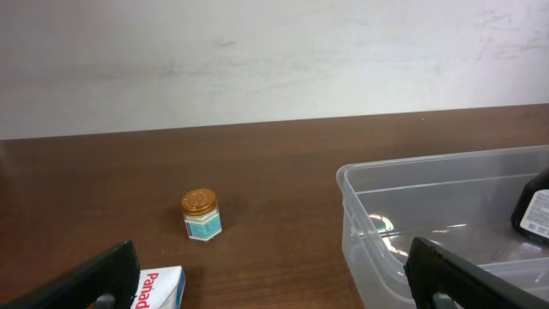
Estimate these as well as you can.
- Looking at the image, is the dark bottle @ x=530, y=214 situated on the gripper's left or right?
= right
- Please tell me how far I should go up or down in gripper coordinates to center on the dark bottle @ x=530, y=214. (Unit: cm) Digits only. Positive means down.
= 11.5
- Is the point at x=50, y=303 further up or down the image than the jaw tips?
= down
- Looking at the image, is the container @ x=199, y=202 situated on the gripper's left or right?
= left
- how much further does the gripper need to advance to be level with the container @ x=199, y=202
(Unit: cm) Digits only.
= 18.3
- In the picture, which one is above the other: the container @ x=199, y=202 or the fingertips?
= the container @ x=199, y=202
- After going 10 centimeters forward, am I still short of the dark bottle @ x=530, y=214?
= yes
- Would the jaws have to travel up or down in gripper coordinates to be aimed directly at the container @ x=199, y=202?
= down
